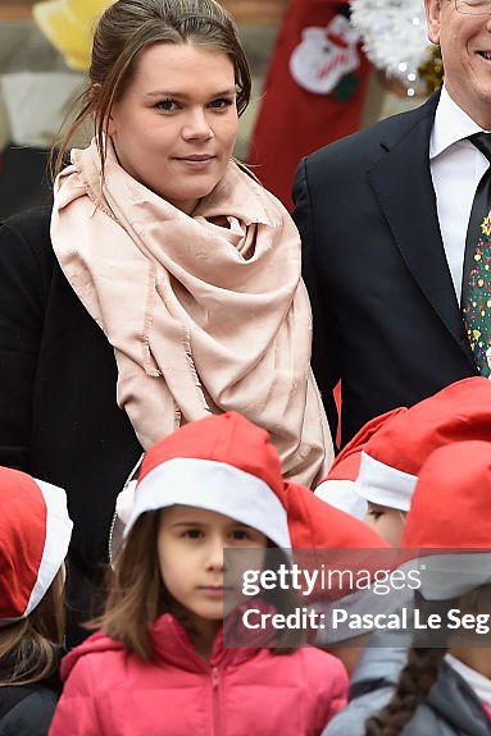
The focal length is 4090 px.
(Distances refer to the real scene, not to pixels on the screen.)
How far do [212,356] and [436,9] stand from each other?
3.49 ft

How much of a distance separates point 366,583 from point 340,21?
8289 mm

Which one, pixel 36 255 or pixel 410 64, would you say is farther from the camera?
pixel 410 64

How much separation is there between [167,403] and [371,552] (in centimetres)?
107

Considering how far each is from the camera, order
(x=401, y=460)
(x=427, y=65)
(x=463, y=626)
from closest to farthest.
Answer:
1. (x=463, y=626)
2. (x=401, y=460)
3. (x=427, y=65)

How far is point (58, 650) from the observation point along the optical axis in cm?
584

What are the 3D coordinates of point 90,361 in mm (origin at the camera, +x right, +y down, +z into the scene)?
(-245, -10, 6459)

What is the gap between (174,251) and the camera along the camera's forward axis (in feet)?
21.3

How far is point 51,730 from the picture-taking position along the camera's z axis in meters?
5.19

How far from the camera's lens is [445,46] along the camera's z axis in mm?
7095

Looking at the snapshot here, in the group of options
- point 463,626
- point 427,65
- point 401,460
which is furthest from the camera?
point 427,65

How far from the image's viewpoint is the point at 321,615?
17.2ft

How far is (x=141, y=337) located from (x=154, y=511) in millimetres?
1117

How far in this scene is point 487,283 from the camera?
6.94 metres

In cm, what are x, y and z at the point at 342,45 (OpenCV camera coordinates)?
(32, -106, 1342)

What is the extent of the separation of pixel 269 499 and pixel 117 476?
44.2 inches

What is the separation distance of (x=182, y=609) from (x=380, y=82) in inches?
331

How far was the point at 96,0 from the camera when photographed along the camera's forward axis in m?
13.3

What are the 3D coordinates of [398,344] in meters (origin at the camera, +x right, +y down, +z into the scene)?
(0.26, -0.04, 6.93)

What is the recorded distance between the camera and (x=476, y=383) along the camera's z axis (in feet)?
19.7

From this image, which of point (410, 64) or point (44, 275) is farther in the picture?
point (410, 64)

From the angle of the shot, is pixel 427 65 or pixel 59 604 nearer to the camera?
pixel 59 604

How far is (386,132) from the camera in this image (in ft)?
24.1
